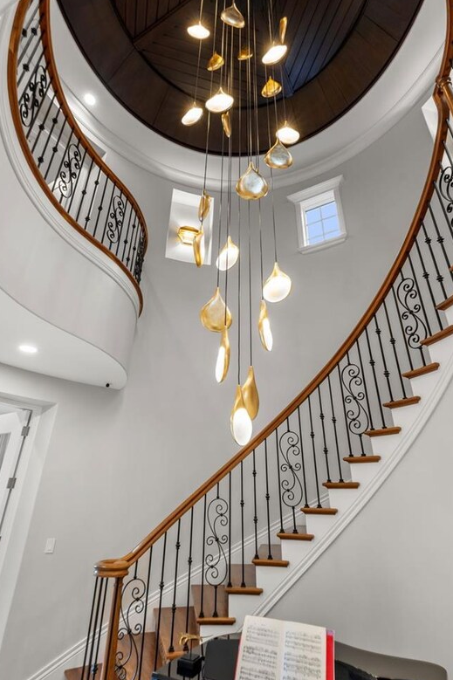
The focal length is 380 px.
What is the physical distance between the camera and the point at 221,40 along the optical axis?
16.1 feet

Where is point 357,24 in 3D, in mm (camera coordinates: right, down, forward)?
(1650, -3971, 4593)

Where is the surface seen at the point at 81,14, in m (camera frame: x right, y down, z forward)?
(-1.68, -3.79, 4.28)

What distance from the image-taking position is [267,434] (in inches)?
125

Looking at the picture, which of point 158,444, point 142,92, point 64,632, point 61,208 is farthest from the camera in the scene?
point 142,92

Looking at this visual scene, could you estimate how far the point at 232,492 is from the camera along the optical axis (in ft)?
14.1

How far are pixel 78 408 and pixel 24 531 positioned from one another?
1052mm

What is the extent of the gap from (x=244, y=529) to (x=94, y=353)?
2526 mm

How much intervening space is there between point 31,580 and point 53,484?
713 mm

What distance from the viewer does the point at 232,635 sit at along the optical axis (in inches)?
89.7

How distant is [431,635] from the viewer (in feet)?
7.46

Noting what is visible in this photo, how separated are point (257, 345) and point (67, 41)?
4.26m

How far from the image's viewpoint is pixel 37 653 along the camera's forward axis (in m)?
3.12

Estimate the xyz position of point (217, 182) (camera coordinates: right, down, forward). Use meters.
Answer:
(-0.13, -2.49, 5.87)

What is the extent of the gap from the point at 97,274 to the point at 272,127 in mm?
4134

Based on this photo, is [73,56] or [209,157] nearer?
[73,56]

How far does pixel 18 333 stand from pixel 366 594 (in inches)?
111

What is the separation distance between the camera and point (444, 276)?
4020mm

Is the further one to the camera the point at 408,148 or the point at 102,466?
the point at 408,148

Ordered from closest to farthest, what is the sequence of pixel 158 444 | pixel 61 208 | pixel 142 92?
pixel 61 208 < pixel 158 444 < pixel 142 92

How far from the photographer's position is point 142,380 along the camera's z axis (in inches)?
167

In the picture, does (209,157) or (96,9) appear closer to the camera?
(96,9)

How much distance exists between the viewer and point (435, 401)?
2.49 meters
